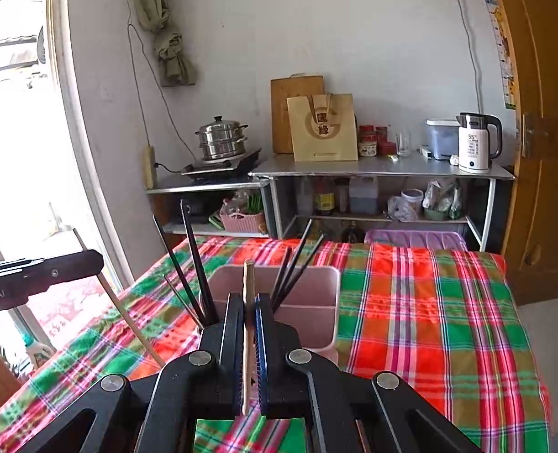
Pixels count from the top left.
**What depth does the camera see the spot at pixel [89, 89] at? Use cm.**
~103.3 cm

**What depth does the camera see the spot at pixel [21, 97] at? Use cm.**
~185.9 cm

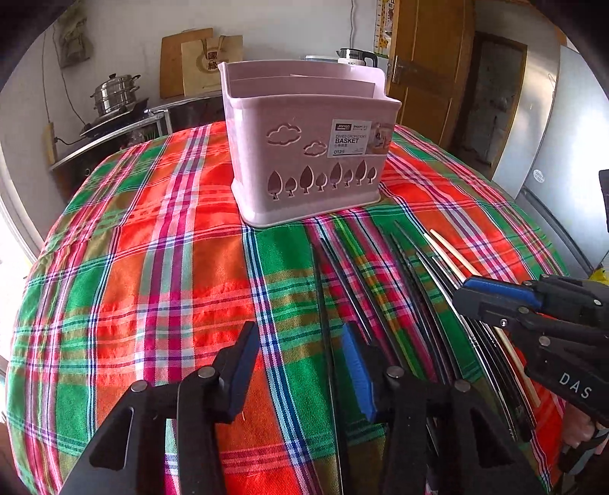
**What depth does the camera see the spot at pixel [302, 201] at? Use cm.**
~20.1 cm

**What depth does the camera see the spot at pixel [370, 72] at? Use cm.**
~17.1 cm

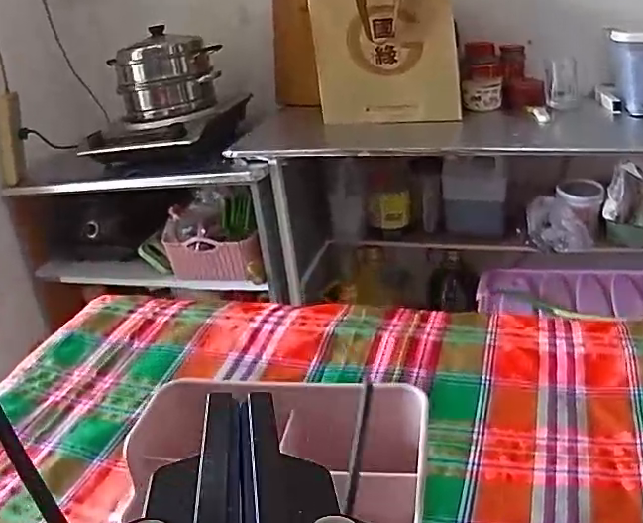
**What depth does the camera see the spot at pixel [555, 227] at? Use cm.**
~142.5 cm

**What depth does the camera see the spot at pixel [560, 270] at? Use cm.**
~144.0 cm

